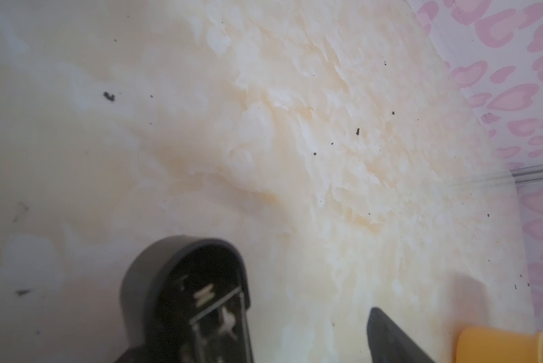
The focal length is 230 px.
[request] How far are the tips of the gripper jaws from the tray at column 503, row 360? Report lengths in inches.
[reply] 10.7 in
